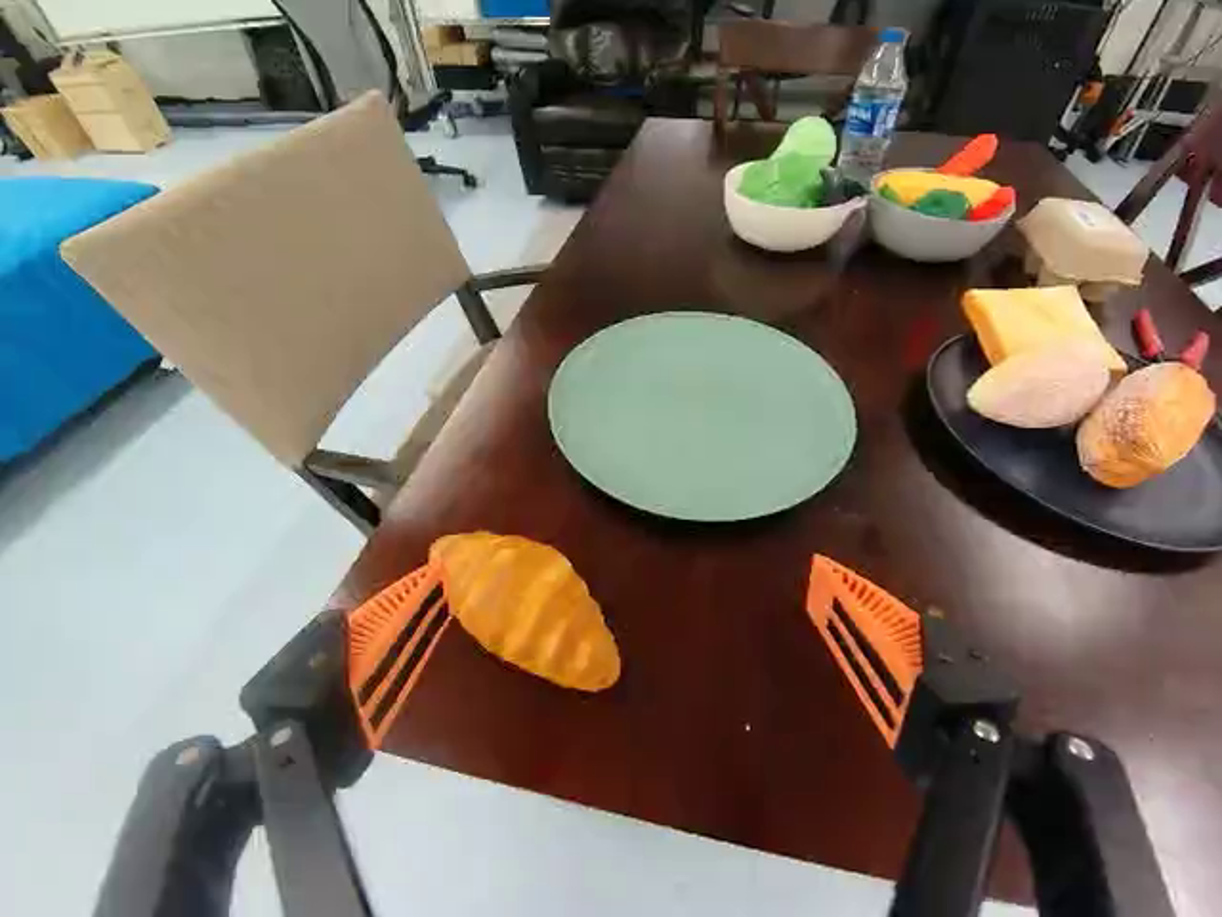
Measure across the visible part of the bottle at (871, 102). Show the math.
True size ≈ 6.2 cm
Edges: (853, 96), (898, 111)
Size in the image = √((898 - 853)² + (111 - 96)²) = 47 px
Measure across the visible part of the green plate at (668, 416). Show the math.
True size ≈ 25.2 cm
Edges: (550, 416), (854, 416)
Size in the image = 854 - 550 = 304 px
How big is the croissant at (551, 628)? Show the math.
True size ≈ 12.8 cm
Edges: (458, 535), (608, 685)
Size in the image = √((608 - 458)² + (685 - 535)²) = 212 px
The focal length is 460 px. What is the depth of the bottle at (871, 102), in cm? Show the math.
Depth = focal length · true size / size in the image = 460 · 6.2 / 47 = 60.7 cm
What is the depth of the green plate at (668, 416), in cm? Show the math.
Depth = focal length · true size / size in the image = 460 · 25.2 / 304 = 38.1 cm
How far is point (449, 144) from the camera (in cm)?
325.7
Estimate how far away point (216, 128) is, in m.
3.60
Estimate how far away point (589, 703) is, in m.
0.26
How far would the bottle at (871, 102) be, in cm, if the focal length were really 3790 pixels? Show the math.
Depth = focal length · true size / size in the image = 3790 · 6.2 / 47 = 500.0 cm
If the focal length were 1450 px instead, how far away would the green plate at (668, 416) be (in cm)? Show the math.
Depth = focal length · true size / size in the image = 1450 · 25.2 / 304 = 120.2 cm
